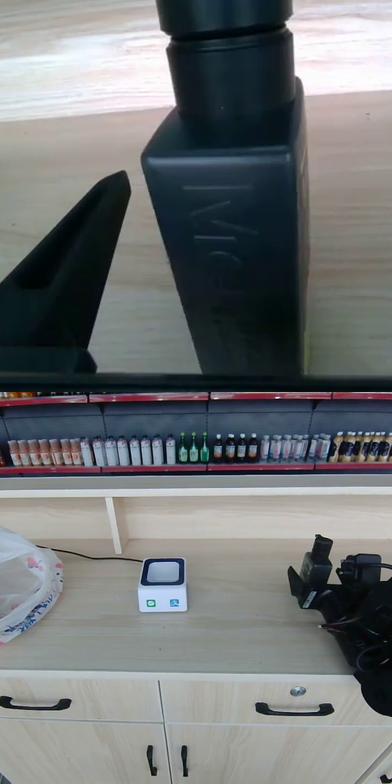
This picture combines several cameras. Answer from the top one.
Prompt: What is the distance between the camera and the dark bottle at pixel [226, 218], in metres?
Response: 0.086 metres

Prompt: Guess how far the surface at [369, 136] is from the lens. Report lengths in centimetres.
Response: 29.1 centimetres

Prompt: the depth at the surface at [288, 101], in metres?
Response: 0.091 metres

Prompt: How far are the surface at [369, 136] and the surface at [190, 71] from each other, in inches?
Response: 10.1 inches

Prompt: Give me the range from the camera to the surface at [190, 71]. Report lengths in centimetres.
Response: 8.6 centimetres

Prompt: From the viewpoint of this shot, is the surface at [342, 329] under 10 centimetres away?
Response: No

